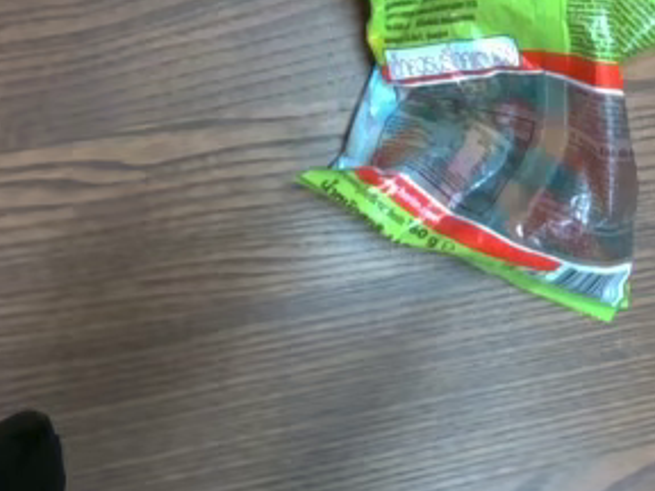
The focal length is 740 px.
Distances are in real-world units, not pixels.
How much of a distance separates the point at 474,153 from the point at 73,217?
15.0 centimetres

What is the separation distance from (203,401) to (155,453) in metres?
0.026

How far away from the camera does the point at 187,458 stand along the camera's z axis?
0.965 feet

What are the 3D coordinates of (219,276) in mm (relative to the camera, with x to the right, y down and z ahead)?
(-40, 11, 292)

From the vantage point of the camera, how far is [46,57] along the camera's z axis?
287mm

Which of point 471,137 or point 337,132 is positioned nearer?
point 471,137

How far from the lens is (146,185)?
290 mm

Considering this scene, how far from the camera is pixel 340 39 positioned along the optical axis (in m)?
0.289

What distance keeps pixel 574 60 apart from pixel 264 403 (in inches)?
6.75

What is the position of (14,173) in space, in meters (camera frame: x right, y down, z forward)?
(-0.113, -0.027, 0.288)

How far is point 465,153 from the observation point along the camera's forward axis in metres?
0.268

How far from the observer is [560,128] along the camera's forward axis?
0.253 metres

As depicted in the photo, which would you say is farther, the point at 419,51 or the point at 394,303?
the point at 394,303

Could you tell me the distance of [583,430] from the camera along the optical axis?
0.976ft

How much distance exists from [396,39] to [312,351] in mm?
123

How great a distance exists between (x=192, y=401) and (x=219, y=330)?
0.092 ft

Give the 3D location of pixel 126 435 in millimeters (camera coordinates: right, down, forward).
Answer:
(-73, 70, 293)

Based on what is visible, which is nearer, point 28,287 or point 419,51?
point 419,51

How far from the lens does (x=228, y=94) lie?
0.289 metres

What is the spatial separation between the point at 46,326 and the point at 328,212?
0.111 m

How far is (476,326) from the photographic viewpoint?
11.61 inches
